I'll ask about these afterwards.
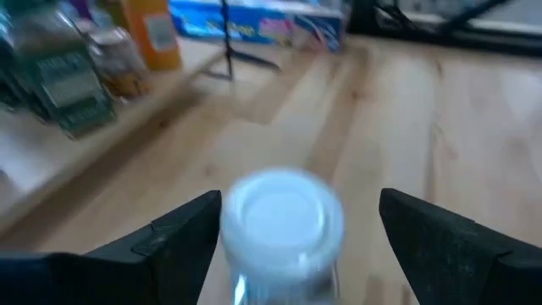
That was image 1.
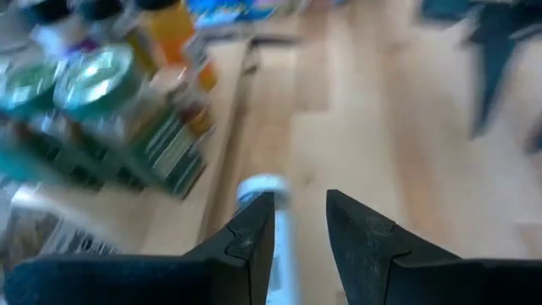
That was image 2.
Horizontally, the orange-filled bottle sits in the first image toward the left.
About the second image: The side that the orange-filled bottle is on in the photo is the left.
